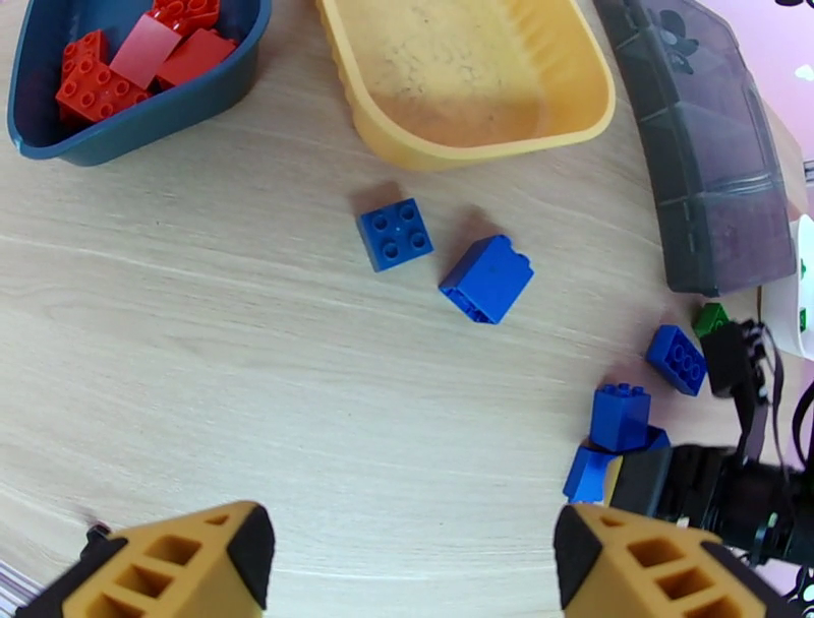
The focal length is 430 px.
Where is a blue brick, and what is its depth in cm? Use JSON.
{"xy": [489, 275], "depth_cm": 22.7}
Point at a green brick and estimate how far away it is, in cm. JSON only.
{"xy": [713, 316], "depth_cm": 30.1}
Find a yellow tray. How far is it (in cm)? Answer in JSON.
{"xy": [453, 82], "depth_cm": 24.7}
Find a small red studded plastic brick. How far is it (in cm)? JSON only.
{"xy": [95, 93], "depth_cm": 15.9}
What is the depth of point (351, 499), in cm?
24.2
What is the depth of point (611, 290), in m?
0.288
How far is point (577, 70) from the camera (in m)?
0.226
